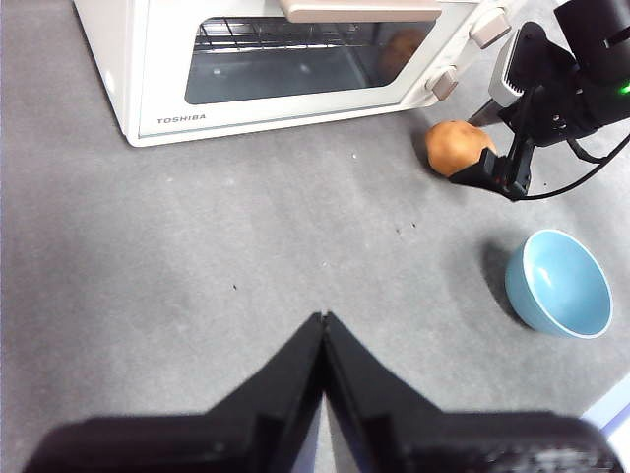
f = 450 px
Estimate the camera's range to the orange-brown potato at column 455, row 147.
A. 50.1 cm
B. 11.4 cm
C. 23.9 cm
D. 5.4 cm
A
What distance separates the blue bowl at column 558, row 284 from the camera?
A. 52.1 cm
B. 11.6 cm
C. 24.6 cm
A
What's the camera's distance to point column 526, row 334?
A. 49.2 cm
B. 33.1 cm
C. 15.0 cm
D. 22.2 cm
A
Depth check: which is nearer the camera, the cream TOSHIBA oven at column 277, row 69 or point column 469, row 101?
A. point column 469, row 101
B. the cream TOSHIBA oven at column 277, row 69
B
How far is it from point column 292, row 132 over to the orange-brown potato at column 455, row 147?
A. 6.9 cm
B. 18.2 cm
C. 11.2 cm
B
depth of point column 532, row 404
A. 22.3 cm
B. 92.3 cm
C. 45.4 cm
C
